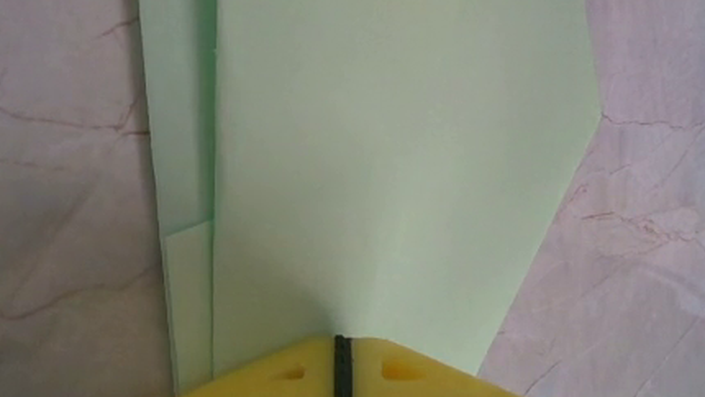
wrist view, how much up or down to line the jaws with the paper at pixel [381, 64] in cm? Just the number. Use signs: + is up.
+4.0
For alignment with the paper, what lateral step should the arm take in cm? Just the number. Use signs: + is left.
-0.5
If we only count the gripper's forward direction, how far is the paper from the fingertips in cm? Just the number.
2.0
